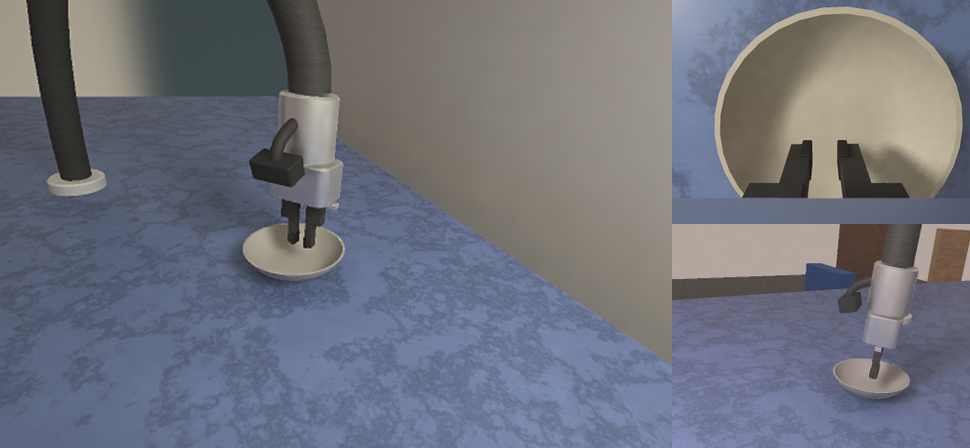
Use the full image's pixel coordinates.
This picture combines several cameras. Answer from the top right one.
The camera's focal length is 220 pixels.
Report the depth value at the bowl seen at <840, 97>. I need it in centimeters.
13.9 cm

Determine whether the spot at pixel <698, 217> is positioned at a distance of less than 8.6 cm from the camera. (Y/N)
Y

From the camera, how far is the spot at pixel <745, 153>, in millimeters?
133 mm

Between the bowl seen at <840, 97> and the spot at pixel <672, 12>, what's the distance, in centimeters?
11.5 cm

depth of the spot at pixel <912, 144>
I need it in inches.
5.4 in

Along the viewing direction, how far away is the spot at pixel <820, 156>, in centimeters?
14.9 cm

